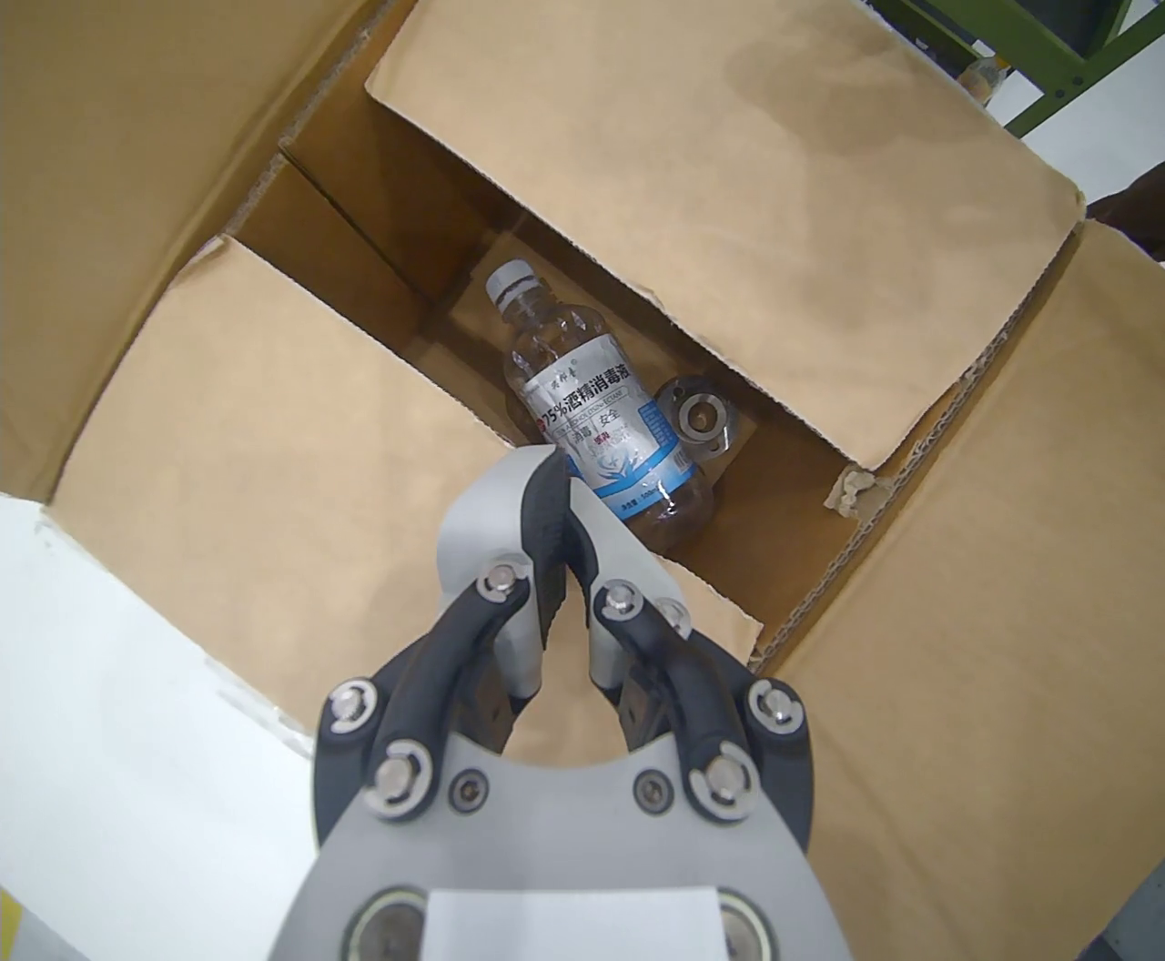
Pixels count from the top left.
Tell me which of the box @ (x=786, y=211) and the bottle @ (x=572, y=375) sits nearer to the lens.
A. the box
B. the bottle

A

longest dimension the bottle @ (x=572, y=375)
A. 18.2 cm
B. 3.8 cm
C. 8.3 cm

A

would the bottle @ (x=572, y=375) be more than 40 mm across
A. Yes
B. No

A

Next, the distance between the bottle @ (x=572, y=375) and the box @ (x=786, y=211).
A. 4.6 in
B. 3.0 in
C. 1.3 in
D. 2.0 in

A

